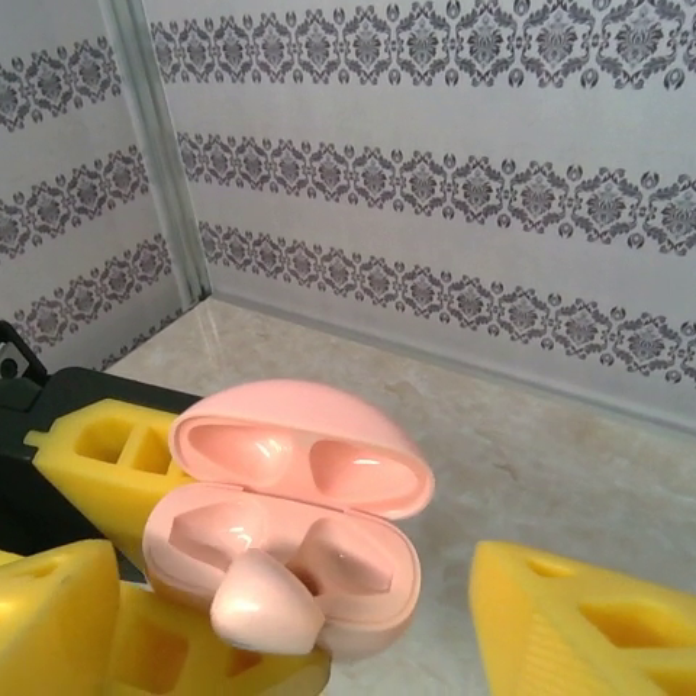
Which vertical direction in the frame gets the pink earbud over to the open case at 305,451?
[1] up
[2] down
1

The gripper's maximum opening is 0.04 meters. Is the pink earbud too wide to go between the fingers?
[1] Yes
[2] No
2

